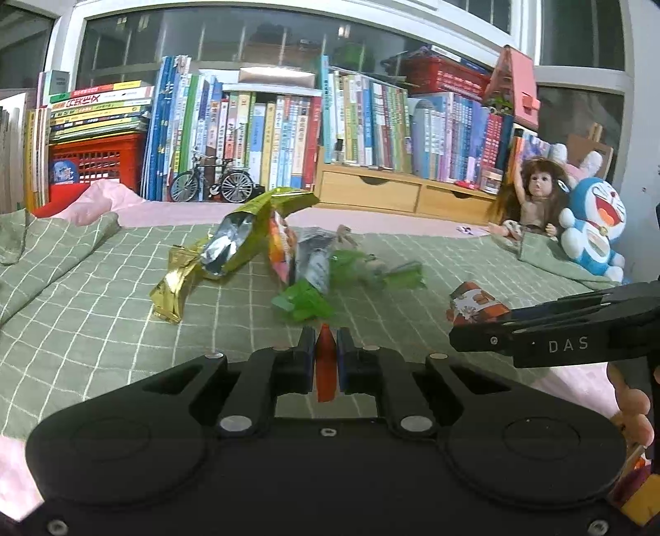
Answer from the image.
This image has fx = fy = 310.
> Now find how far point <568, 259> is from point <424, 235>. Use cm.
Somewhere around 32.8 centimetres.
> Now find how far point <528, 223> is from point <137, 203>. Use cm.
Somewhere around 85.6 centimetres.
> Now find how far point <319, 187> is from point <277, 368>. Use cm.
Somewhere around 57.0 centimetres.
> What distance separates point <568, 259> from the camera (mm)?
497 millimetres, roughly.
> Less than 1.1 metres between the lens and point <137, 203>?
Yes.
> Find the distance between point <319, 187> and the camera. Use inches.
About 24.8 inches.
